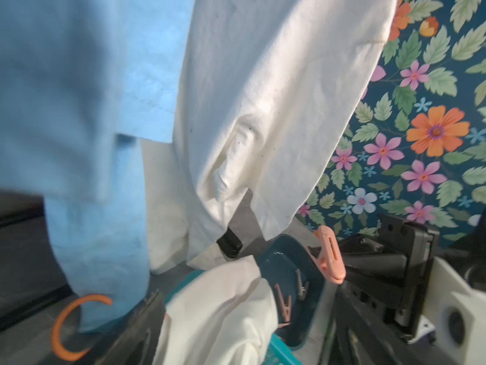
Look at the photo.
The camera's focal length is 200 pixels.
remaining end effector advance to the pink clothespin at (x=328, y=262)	70 millimeters
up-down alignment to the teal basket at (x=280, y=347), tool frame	down 274 millimeters
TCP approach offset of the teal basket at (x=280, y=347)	116 millimeters
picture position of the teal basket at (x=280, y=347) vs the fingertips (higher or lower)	lower
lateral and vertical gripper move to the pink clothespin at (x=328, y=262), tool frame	right 68 millimeters / down 53 millimeters
